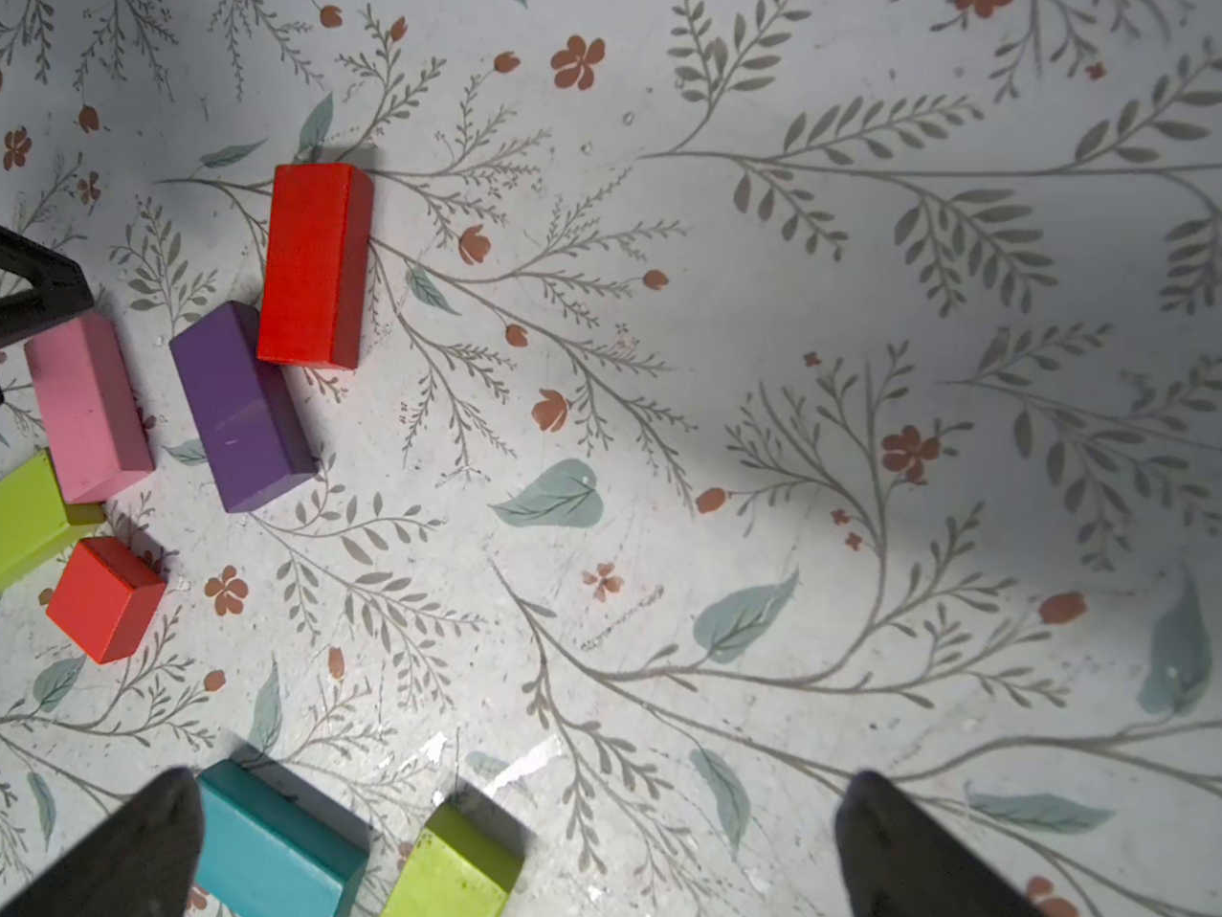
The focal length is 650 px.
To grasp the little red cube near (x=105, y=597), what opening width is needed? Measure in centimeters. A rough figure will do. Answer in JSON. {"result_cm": 3}
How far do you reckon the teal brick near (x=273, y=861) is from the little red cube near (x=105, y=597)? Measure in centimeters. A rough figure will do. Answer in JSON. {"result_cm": 10}
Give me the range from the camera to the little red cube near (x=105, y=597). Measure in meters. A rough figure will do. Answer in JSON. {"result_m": 0.22}
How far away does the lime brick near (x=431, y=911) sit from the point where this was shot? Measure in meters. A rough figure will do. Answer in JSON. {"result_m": 0.18}
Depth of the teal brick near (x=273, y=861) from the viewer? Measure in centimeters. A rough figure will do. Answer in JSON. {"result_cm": 20}
